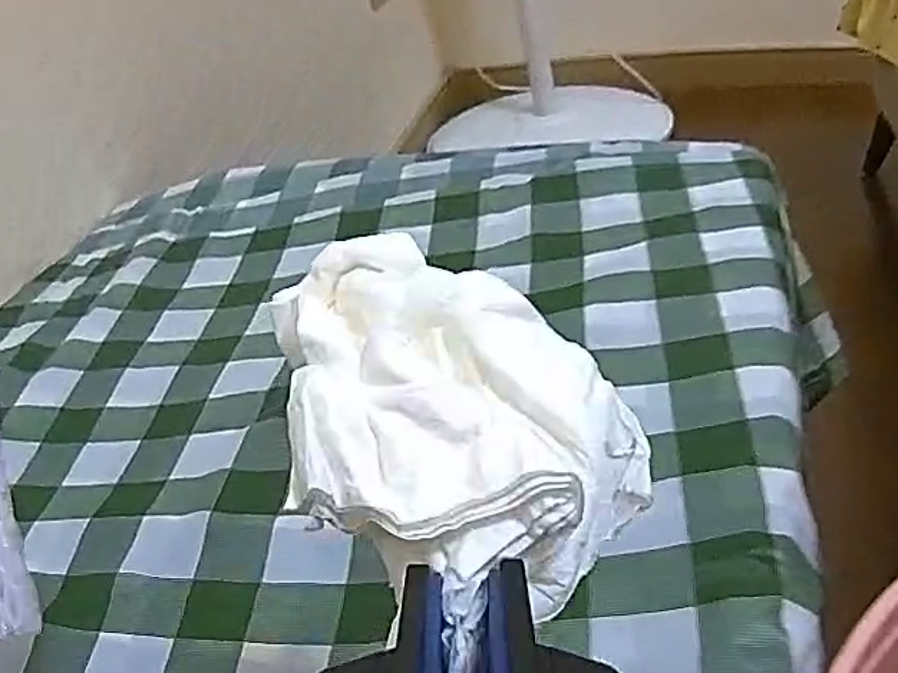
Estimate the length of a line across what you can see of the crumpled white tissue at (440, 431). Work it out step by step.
Actual span ≈ 4.7 cm
Edge pixels: (334, 524), (556, 331)
Span in pixels = √((556 - 334)² + (524 - 331)²) = 294 px
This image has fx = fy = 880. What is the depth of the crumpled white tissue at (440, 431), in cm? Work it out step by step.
Distance from the camera = focal length × actual span / span in pixels = 880 × 4.7 / 294 = 14.1 cm
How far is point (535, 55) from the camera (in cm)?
131.1
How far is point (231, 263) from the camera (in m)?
0.529
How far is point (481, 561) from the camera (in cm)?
12.4
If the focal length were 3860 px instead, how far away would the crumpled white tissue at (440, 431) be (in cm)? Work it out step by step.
Distance from the camera = focal length × actual span / span in pixels = 3860 × 4.7 / 294 = 61.7 cm
